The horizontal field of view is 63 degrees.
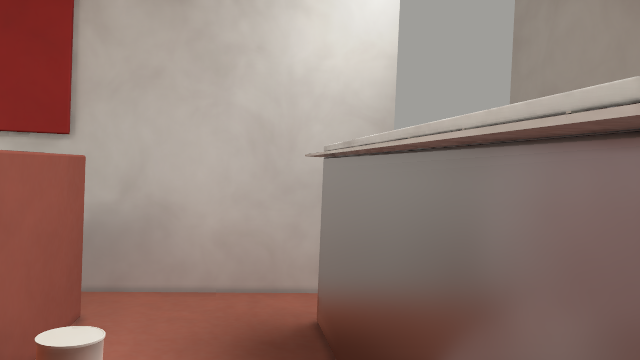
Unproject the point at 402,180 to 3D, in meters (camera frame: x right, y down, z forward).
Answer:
(0.199, 0.001, 1.265)

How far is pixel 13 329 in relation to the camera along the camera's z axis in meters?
1.668

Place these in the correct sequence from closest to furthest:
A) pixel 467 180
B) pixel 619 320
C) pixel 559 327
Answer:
pixel 619 320, pixel 559 327, pixel 467 180

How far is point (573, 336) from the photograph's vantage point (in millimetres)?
606

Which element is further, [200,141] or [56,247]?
[200,141]

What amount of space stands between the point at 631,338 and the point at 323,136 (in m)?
2.561

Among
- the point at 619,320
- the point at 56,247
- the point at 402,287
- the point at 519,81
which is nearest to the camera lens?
the point at 619,320

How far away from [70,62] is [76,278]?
119.1 cm

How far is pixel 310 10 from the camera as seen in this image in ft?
9.834

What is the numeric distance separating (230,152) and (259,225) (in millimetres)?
445

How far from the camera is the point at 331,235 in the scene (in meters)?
2.188

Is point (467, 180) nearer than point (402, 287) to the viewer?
Yes

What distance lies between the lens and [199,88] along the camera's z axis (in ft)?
9.570

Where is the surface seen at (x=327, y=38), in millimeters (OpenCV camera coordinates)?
(43, -814, 3017)

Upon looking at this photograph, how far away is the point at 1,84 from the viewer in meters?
2.737

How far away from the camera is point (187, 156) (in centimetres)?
291.8

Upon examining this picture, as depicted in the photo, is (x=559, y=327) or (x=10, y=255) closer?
(x=559, y=327)

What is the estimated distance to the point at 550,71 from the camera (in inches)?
118.44

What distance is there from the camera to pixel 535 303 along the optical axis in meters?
0.686

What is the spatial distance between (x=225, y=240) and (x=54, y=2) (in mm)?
1557

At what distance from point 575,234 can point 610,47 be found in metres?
2.316

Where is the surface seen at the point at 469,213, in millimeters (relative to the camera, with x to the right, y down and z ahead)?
(254, 57, 892)

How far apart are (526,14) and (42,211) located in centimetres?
292.7
